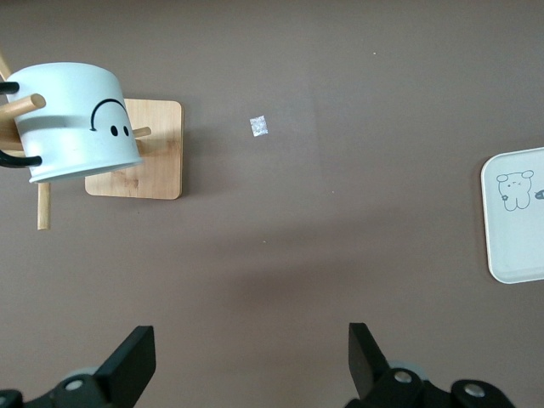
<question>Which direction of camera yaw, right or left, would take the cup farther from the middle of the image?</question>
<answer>right</answer>
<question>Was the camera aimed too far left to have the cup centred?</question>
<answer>no</answer>
